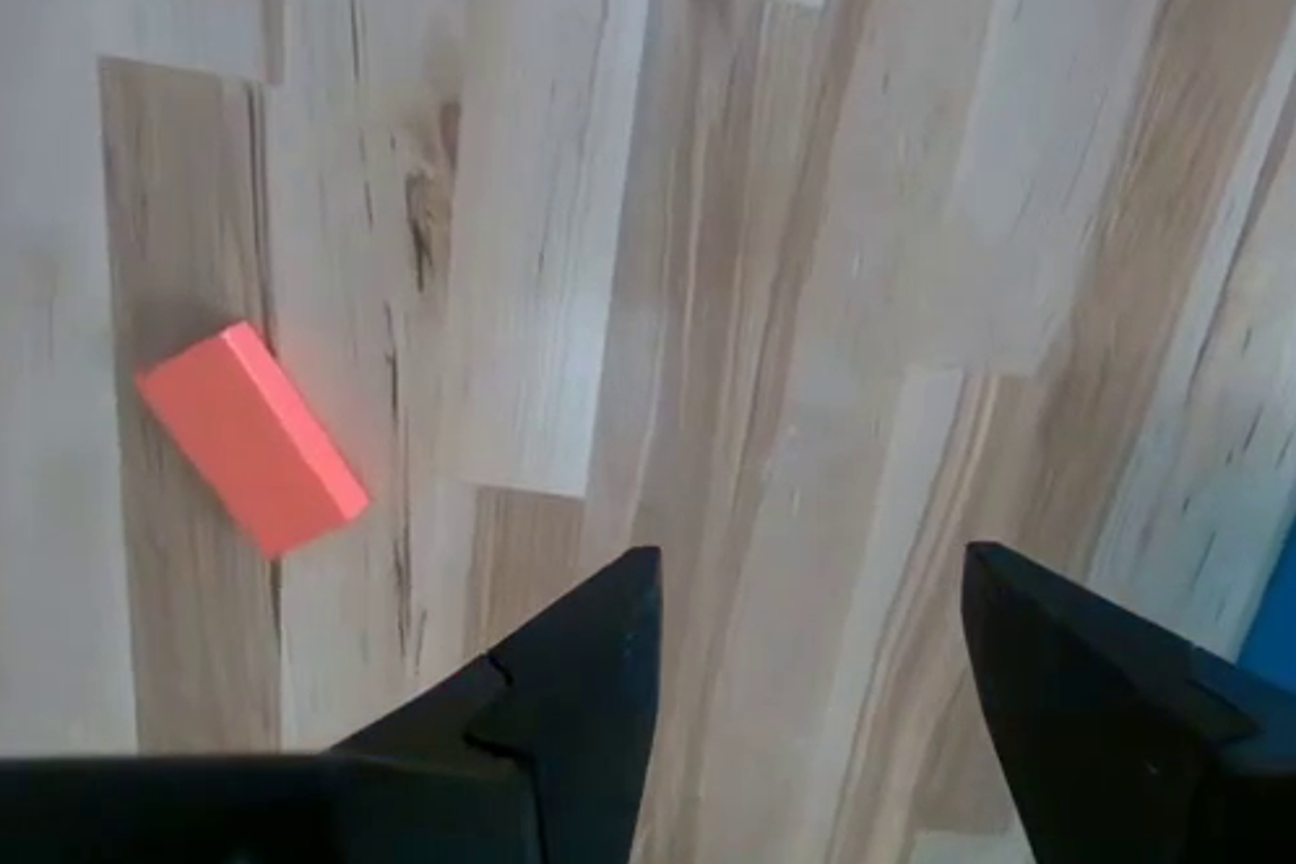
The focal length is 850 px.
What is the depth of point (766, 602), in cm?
27.3
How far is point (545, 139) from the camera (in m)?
0.222
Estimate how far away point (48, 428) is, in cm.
23.6
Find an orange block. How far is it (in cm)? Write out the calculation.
Location: (219, 394)
Edge pixels: (189, 349), (318, 535)
Span in the image = √((318 - 189)² + (535 - 349)²) = 226 px
Actual span ≈ 5.9 cm
Distance from the camera = focal length · actual span / span in the image = 850 · 5.9 / 226 = 22.2 cm
